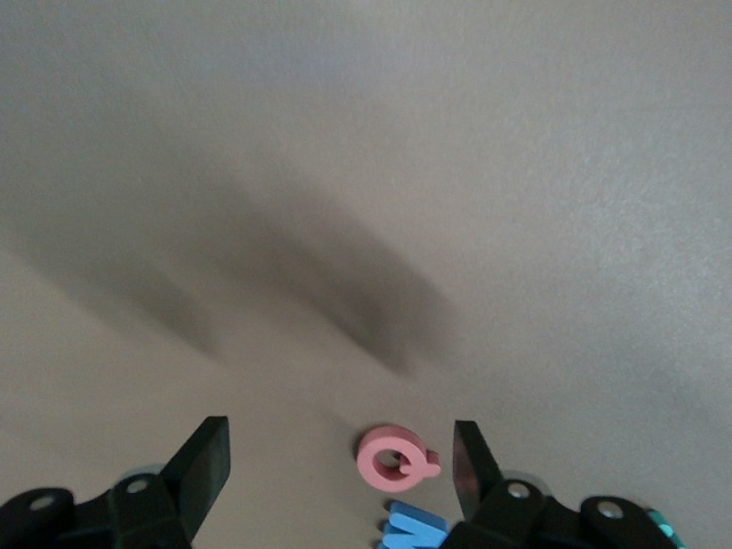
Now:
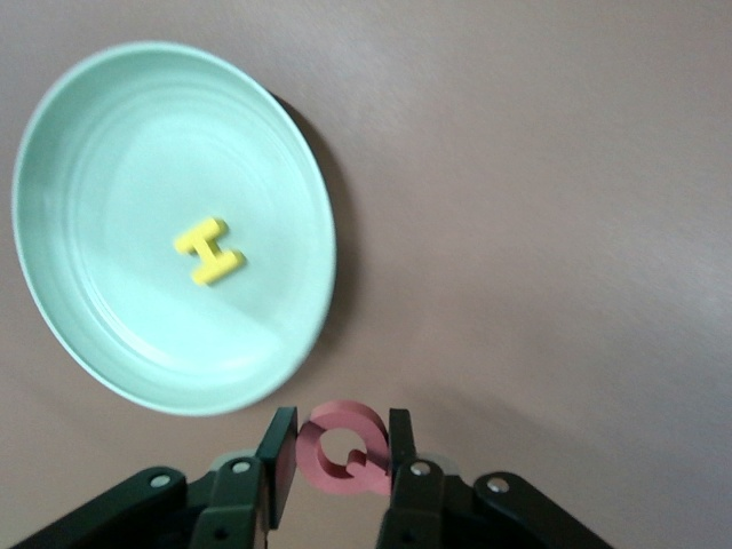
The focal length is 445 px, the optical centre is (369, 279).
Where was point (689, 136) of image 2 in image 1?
out of view
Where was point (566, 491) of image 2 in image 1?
out of view
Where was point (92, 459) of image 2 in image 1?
out of view
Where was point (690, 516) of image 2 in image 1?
out of view
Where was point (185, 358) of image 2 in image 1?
out of view
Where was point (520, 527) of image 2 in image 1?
on the gripper
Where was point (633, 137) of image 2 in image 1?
out of view
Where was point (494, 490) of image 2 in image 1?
on the gripper
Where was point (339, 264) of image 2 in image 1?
out of view
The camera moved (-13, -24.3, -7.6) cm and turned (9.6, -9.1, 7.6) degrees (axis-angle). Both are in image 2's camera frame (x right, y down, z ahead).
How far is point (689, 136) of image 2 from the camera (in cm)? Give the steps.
Same point in image 1: out of view, so can't triangulate
Depth by eye ≈ 19.5 cm
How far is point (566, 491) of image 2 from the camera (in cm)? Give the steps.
Same point in image 1: out of view, so can't triangulate
Depth by eye ≈ 23.8 cm
